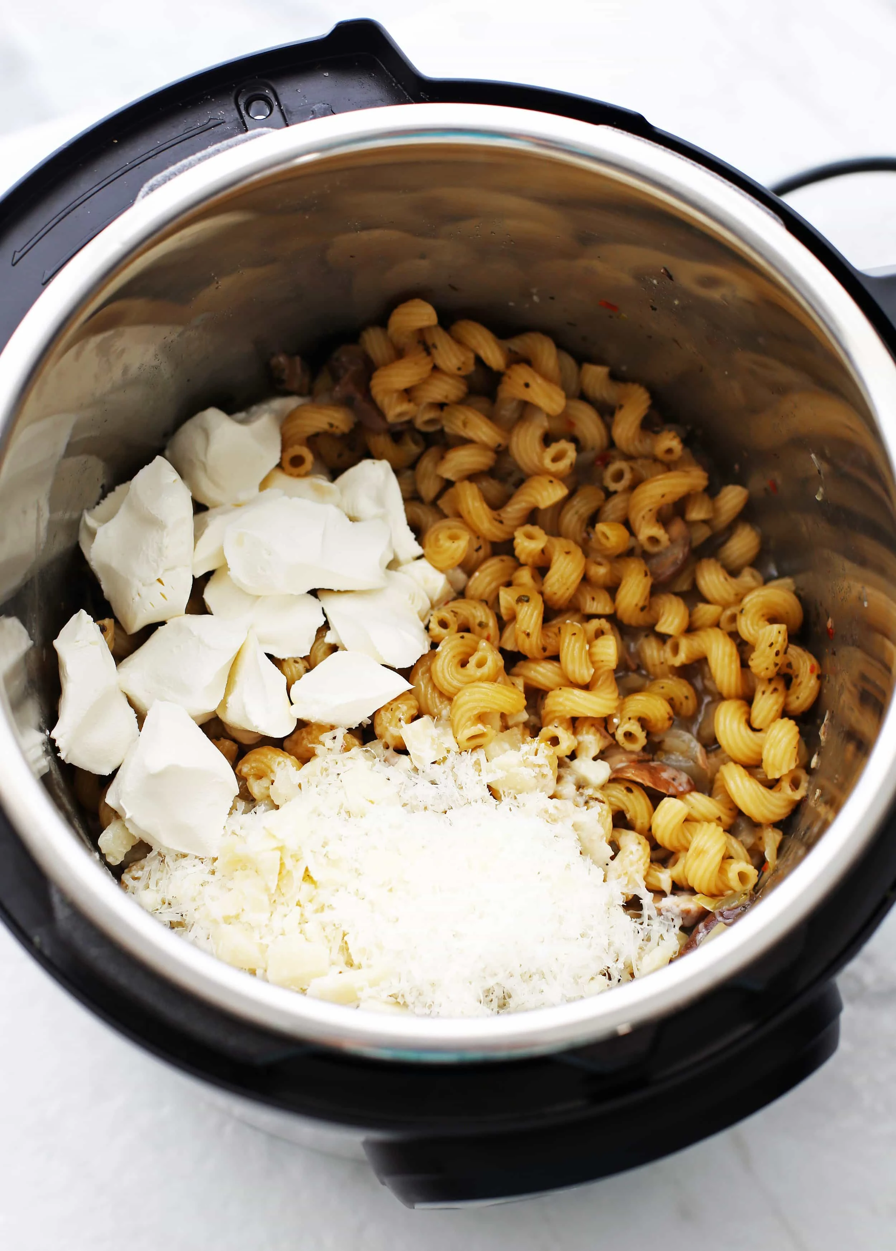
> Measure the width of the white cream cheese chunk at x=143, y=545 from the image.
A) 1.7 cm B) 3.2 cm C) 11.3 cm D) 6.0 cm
B
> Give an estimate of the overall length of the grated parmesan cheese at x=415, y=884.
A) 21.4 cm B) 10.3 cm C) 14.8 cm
C
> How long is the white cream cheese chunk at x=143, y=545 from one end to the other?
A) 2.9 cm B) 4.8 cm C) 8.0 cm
B
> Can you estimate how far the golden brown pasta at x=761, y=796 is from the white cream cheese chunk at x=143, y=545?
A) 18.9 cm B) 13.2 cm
A
